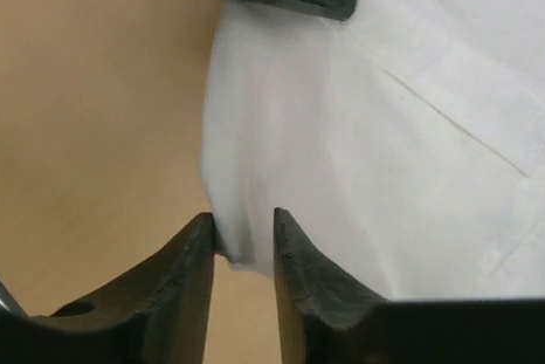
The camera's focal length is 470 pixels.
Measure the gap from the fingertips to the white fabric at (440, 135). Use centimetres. 11.4 cm
